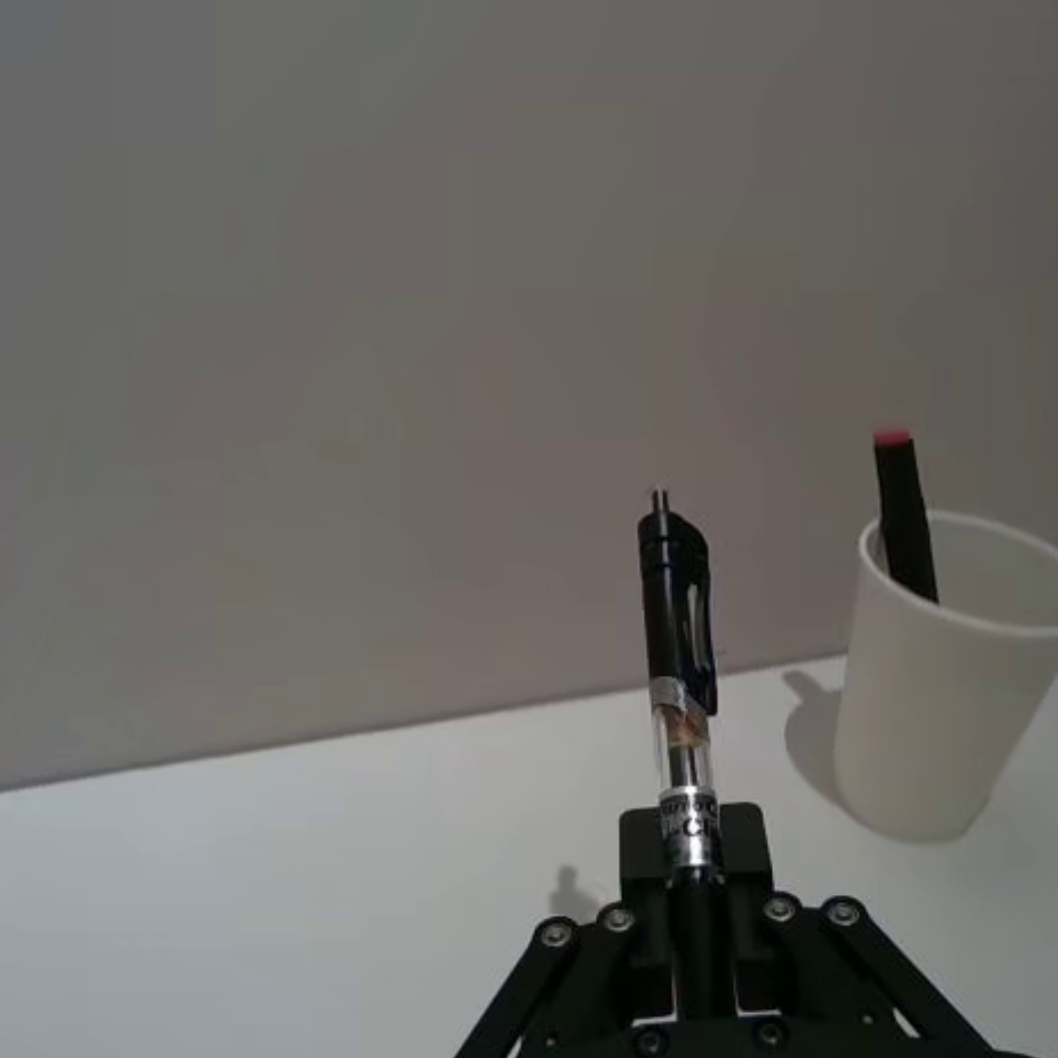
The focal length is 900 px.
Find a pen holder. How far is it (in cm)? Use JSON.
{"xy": [951, 720], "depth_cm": 31.7}
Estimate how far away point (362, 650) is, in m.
0.350
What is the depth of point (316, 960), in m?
0.267
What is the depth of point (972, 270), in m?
0.385
